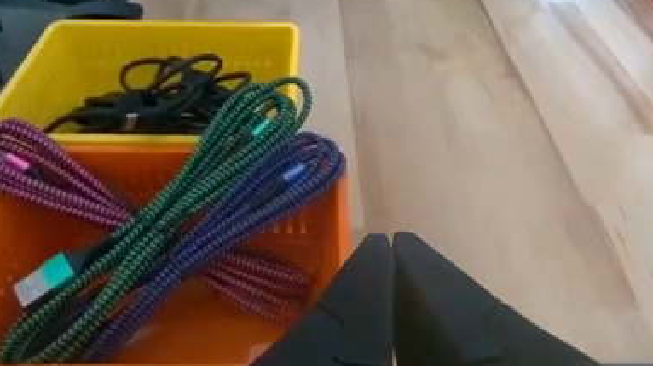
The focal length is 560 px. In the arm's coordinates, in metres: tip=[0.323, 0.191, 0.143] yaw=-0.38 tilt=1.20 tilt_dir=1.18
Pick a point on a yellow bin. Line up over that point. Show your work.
Yellow bin: at (69, 70)
Going straight down, the gripper lands: below the image
Gap right in the image ≈ -0.175 m
Gap up in the image ≈ 0.219 m
Image right, in the arm's axes = (cos(yaw), sin(yaw)) = (cos(-0.38), sin(-0.38)) = (0.929, -0.371)
Image up, in the arm's axes = (-sin(yaw), cos(yaw)) = (0.371, 0.929)
Move = gap right × image right + gap up × image up = -0.175 × (0.929, -0.371) + 0.219 × (0.371, 0.929) = (-0.081, 0.268) m
Target = tip + move = (0.323, 0.191) + (-0.081, 0.268) = (0.242, 0.459) m
Length of the move = √((-0.081)² + 0.268²) = 0.280 m
Lined up before moving (within 0.02 m)? 0.280 ≥ 0.02, so no
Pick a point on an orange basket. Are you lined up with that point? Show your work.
Orange basket: at (202, 337)
Going straight down, the gripper lands: below the image
Gap right in the image ≈ -0.074 m
Gap up in the image ≈ 0.069 m
Image right, in the arm's axes = (cos(yaw), sin(yaw)) = (cos(-0.38), sin(-0.38)) = (0.929, -0.371)
Image up, in the arm's axes = (-sin(yaw), cos(yaw)) = (0.371, 0.929)
Move = gap right × image right + gap up × image up = -0.074 × (0.929, -0.371) + 0.069 × (0.371, 0.929) = (-0.043, 0.092) m
Target = tip + move = (0.323, 0.191) + (-0.043, 0.092) = (0.280, 0.283) m
Length of the move = √((-0.043)² + 0.092²) = 0.102 m
Lined up (within 0.02 m)? 0.102 ≥ 0.02, so no
